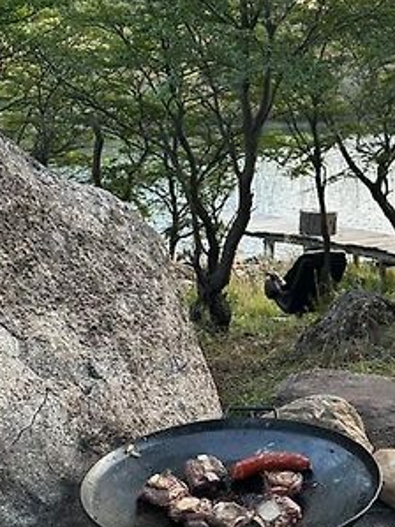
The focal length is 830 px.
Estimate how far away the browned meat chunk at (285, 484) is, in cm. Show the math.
Edges: (262, 479), (302, 486)
Real span: about 10.2 cm
Span in pixels = sqrt((302 - 262)^2 + (486 - 479)^2) = 41 px
Distance from the camera = focal length * real span / span in pixels = 830 * 10.2 / 41 = 206.5 cm
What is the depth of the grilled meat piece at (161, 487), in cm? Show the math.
Edges: (143, 501), (181, 479)
Real span: about 10.6 cm
Span in pixels = sqrt((181 - 143)^2 + (501 - 479)^2) = 44 px
Distance from the camera = focal length * real span / span in pixels = 830 * 10.6 / 44 = 200.0 cm
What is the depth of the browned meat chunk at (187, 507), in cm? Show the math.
Edges: (167, 511), (211, 506)
Real span: about 10.4 cm
Span in pixels = sqrt((211 - 167)^2 + (511 - 506)^2) = 44 px
Distance from the camera = focal length * real span / span in pixels = 830 * 10.4 / 44 = 196.2 cm
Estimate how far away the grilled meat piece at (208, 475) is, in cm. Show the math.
Edges: (183, 475), (227, 475)
Real span: about 11.1 cm
Span in pixels = 227 - 183 = 44 px
Distance from the camera = focal length * real span / span in pixels = 830 * 11.1 / 44 = 209.4 cm
